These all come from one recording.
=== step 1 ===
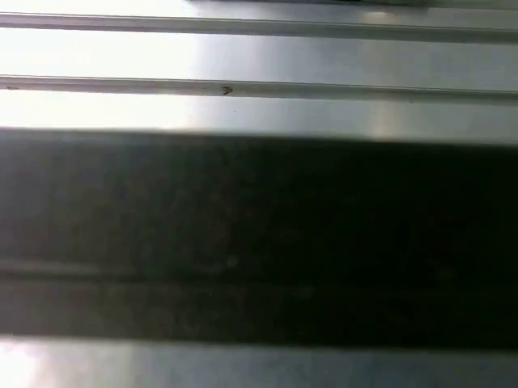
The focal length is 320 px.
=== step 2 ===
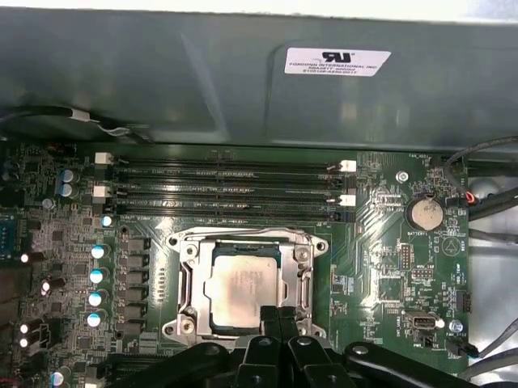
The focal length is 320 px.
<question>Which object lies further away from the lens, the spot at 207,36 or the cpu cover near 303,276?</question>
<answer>cpu cover near 303,276</answer>
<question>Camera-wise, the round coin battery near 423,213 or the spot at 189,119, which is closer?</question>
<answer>spot at 189,119</answer>
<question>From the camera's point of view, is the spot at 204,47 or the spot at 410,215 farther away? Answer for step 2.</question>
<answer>spot at 410,215</answer>
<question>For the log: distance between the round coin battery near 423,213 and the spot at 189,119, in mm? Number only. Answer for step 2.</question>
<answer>152</answer>
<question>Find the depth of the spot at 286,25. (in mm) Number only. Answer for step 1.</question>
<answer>203</answer>
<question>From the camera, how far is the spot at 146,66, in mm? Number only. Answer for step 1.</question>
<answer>201</answer>
